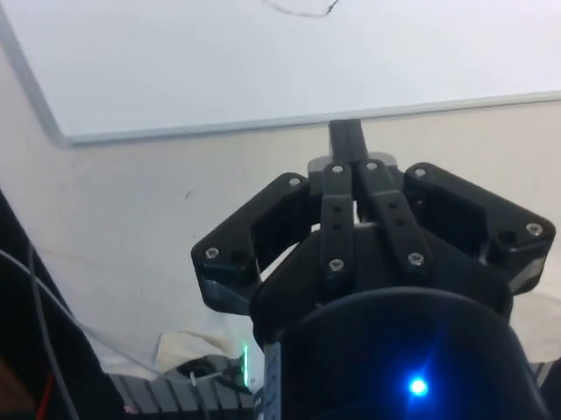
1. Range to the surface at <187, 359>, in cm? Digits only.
89.9
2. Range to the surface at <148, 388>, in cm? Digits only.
100.6
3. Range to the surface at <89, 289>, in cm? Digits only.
78.9
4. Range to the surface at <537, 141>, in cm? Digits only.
60.5
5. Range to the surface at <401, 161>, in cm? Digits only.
62.0
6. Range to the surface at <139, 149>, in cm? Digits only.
60.4
